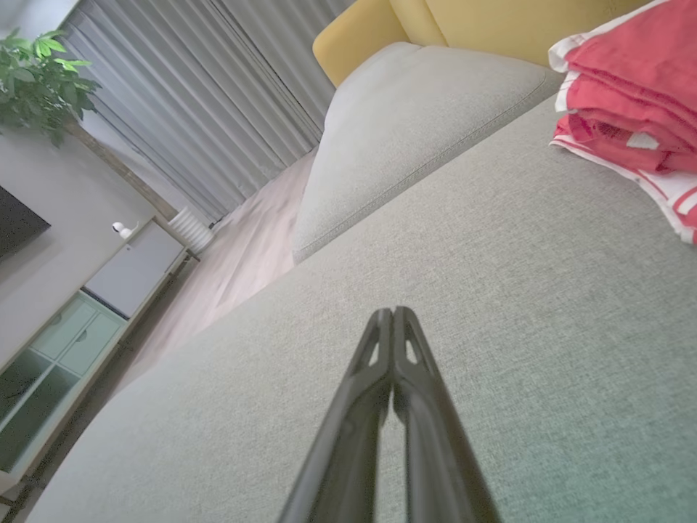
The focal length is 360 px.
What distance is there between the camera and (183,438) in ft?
1.06

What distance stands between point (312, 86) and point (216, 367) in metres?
3.61

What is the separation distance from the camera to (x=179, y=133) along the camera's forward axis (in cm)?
378.7

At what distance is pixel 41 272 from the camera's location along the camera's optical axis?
2.46 m

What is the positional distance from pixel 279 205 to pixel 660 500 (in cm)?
283.5

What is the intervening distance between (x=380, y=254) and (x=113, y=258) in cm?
272.7

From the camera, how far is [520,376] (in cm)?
16.1

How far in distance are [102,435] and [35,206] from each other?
2.90 metres

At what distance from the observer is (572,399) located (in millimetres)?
140

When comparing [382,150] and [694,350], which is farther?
[382,150]

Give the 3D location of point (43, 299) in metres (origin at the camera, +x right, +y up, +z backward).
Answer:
(-1.907, -0.243, -2.380)

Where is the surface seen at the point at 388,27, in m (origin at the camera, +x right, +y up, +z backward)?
(0.271, 1.548, -2.451)

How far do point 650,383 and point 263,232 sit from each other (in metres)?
2.48

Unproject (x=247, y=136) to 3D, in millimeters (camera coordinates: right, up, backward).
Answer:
(-995, 1240, -3789)

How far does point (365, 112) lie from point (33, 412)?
2.22 m

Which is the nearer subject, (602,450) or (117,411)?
(602,450)

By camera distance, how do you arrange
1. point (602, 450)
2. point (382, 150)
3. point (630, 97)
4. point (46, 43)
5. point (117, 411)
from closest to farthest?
point (602, 450), point (630, 97), point (117, 411), point (382, 150), point (46, 43)

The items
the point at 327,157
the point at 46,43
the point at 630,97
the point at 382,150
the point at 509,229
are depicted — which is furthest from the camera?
the point at 46,43

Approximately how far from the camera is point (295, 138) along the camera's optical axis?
378.1 centimetres

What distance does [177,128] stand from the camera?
376.4 cm

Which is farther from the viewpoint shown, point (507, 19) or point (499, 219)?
point (507, 19)

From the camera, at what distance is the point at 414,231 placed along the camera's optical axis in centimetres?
31.9

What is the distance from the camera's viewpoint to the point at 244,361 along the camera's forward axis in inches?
13.73
